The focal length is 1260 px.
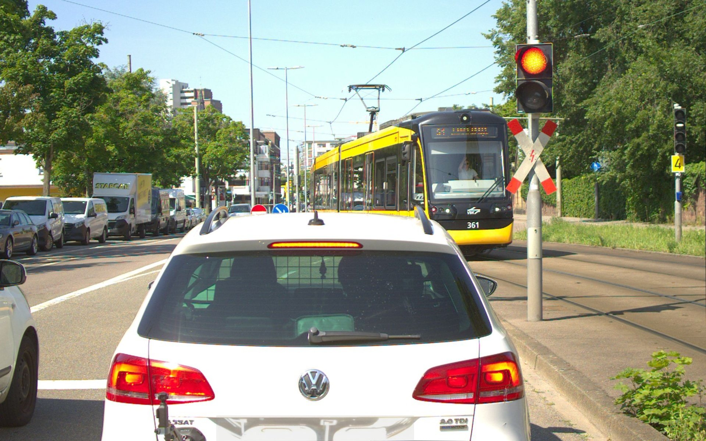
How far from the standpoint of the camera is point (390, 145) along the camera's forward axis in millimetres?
32883

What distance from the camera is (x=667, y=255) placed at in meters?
28.7

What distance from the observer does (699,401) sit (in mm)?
7607

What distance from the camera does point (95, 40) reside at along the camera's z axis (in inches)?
2203

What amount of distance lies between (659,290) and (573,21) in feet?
131

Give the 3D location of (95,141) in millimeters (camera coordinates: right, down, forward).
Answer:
(-11247, -3282, 55562)

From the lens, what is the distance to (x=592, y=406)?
881 centimetres

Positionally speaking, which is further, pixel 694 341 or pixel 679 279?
pixel 679 279

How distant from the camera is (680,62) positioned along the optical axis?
5098 cm

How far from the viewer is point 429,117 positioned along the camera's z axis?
29911 millimetres

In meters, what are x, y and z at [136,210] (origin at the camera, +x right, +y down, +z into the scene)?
(-9.81, -0.27, 57.88)

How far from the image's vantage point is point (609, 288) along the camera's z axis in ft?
61.3

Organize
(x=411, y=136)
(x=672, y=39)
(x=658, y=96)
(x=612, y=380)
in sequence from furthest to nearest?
(x=672, y=39) > (x=658, y=96) > (x=411, y=136) > (x=612, y=380)

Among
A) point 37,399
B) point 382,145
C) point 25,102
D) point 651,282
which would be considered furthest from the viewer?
point 25,102

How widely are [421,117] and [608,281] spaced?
1167 centimetres

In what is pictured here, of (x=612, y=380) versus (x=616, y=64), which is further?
(x=616, y=64)

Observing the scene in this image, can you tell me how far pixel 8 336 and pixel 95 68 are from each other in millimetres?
49610

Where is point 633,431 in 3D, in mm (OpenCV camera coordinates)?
(1703, 1289, 7587)

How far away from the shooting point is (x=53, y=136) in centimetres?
5574

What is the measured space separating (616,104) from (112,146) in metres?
26.2

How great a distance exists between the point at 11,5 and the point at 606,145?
3313 centimetres

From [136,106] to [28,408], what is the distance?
58.3m
